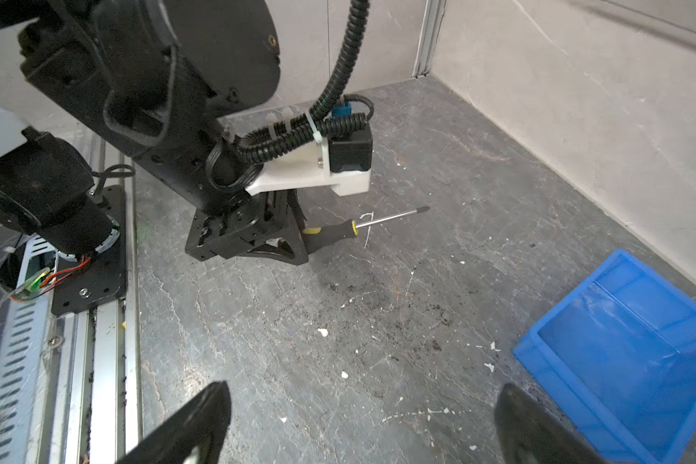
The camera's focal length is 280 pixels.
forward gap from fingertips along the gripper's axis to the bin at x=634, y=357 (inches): 6.7
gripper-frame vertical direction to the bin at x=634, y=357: down
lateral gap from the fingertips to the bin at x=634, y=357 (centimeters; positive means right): 32.7
